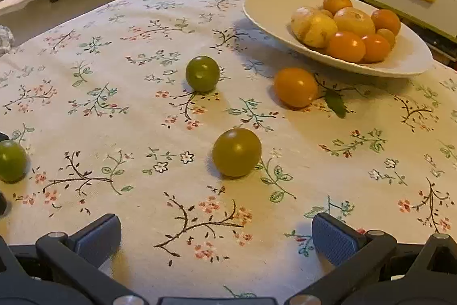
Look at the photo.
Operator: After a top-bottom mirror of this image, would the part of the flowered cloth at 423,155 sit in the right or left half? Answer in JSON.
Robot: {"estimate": "right"}
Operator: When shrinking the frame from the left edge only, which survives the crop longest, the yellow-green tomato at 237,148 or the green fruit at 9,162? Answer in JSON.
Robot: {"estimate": "the yellow-green tomato"}
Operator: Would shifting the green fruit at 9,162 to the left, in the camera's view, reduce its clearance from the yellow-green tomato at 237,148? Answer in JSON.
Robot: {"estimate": "no"}
